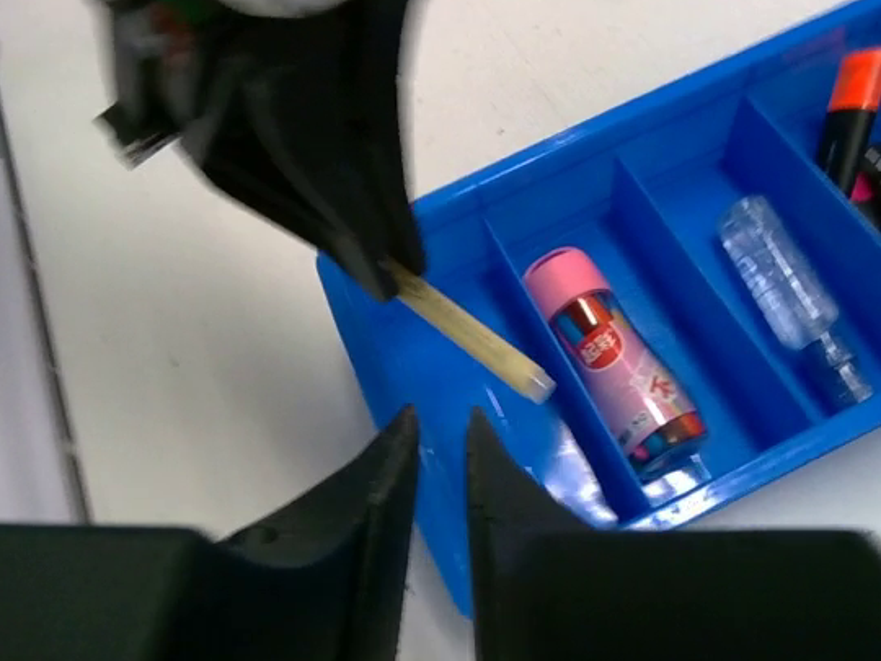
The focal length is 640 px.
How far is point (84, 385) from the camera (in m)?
0.417
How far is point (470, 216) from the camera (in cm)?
34.5
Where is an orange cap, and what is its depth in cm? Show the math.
Pixel: (863, 70)
Edge pixels: (853, 107), (869, 49)
Apparent size = sqrt((869 - 853)**2 + (107 - 49)**2) = 60 px
Physical size ~ 3.2 cm
Distance from the camera = focal length * physical size / apparent size = 640 * 3.2 / 60 = 34.1 cm
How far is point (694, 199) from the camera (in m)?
0.399
